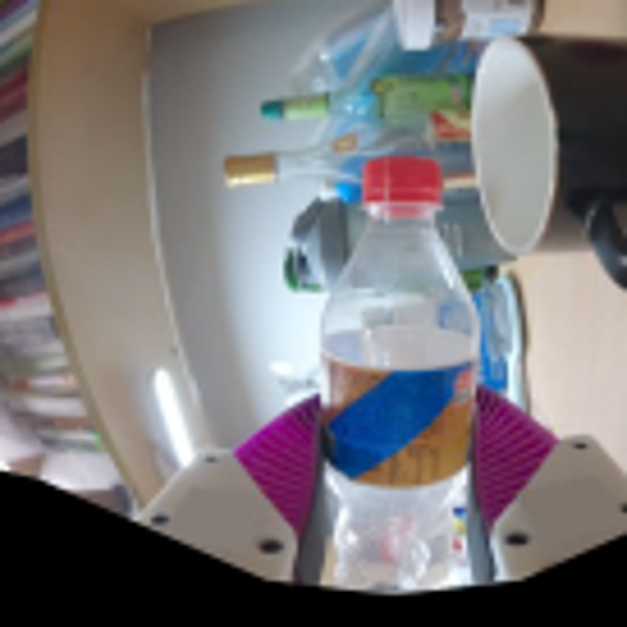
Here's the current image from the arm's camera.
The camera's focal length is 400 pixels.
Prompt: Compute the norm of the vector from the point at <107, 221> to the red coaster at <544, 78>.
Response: no red coaster visible

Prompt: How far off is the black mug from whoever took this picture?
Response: 90 millimeters

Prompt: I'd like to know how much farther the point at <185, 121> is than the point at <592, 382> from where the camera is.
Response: 408 millimeters

